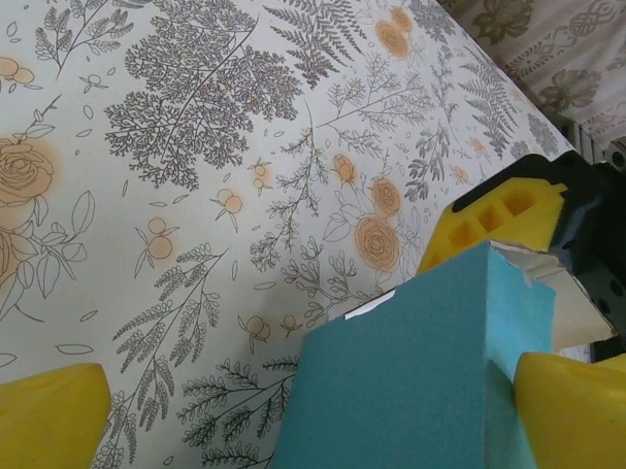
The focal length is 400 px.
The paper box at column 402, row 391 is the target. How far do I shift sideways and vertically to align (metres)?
Right by 0.03 meters, down by 0.02 meters.
